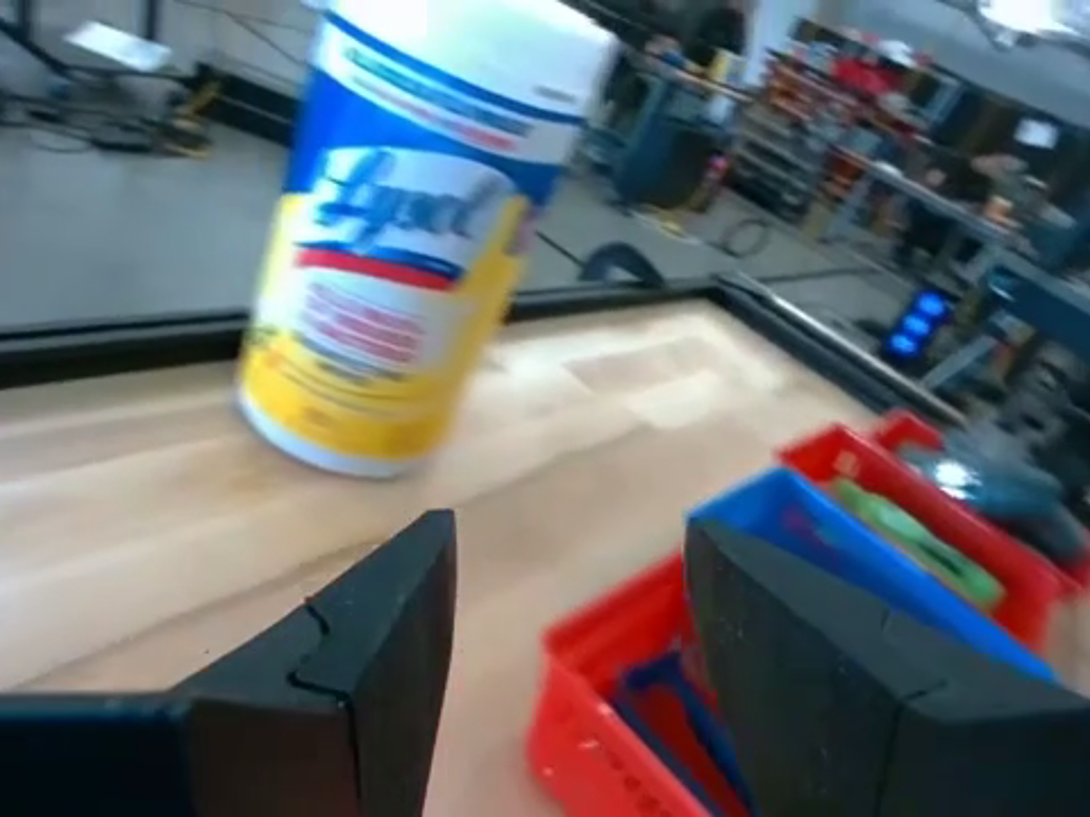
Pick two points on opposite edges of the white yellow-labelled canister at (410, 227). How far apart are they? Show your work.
True size ~ 10.8 cm
Endpoints: (281, 199), (522, 253)
Apparent size = sqrt((522 - 281)**2 + (253 - 199)**2) = 247 px
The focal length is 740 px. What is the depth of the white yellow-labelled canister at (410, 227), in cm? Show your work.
Depth = focal length * true size / apparent size = 740 * 10.8 / 247 = 32.4 cm
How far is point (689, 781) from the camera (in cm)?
28.1
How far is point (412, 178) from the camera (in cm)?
28.6
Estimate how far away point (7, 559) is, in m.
0.26
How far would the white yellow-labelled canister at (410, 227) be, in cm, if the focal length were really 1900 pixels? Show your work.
Depth = focal length * true size / apparent size = 1900 * 10.8 / 247 = 83.1 cm
